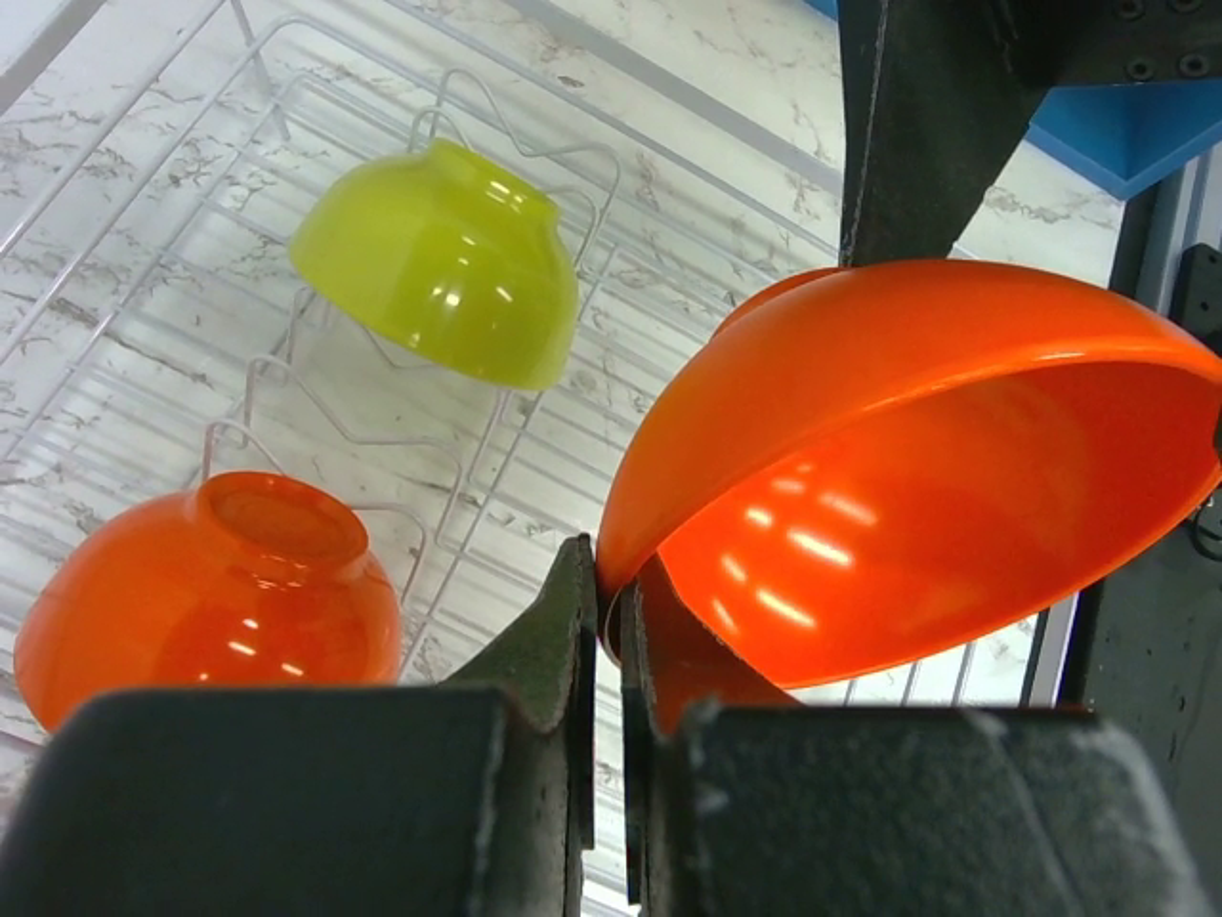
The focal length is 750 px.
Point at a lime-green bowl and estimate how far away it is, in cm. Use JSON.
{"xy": [434, 247], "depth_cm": 24.5}
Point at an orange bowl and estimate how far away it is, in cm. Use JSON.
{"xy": [239, 581], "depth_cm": 20.7}
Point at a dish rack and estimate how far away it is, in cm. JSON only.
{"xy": [172, 354], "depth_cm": 32.5}
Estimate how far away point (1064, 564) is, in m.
0.16
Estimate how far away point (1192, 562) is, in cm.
44.3
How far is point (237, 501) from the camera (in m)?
0.23
